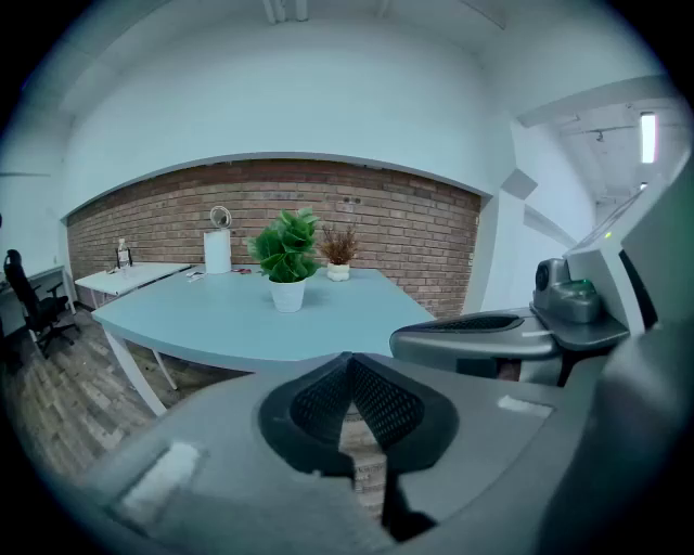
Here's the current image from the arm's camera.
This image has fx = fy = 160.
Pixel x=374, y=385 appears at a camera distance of 79 mm.
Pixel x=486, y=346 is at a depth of 61 mm.
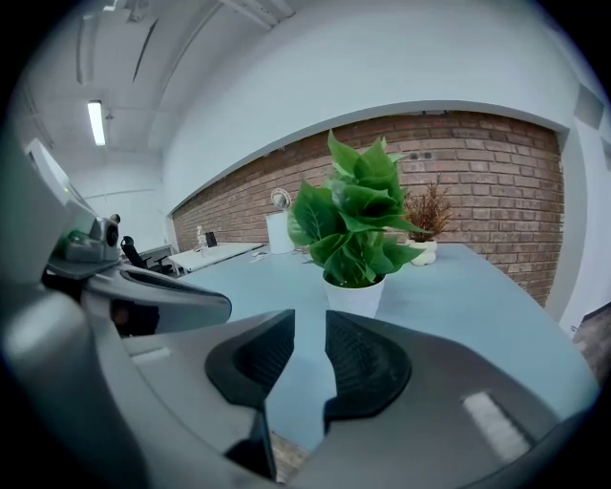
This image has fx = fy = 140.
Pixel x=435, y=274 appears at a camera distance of 320 mm.
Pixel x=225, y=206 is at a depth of 1323 mm.
